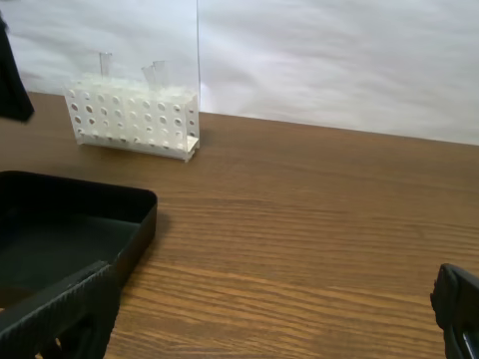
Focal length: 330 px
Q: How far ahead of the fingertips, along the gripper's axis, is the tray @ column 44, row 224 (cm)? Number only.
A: 20.9
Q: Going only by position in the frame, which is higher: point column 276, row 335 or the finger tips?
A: the finger tips
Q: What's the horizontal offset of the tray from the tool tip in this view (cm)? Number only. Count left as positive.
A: 25.3
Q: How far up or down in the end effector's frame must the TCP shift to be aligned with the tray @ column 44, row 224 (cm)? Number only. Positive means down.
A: 13.2
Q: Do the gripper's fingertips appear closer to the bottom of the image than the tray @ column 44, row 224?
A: yes
